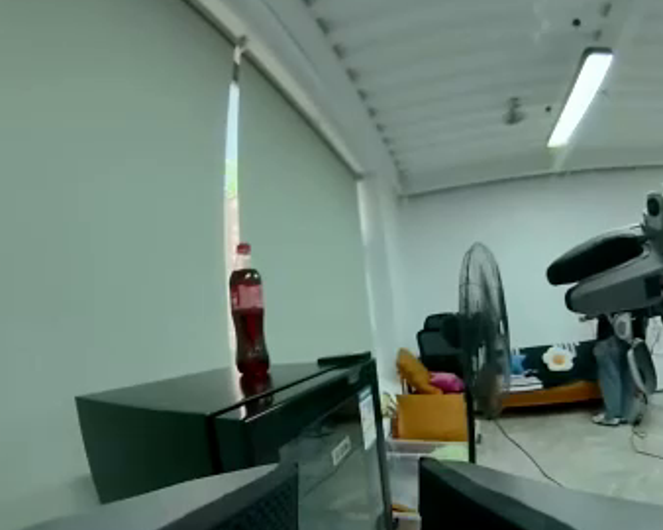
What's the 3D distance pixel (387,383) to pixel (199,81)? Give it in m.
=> 2.51 m
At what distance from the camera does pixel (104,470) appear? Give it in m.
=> 0.33 m
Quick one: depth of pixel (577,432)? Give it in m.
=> 1.71 m
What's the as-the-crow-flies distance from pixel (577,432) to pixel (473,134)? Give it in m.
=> 2.91 m
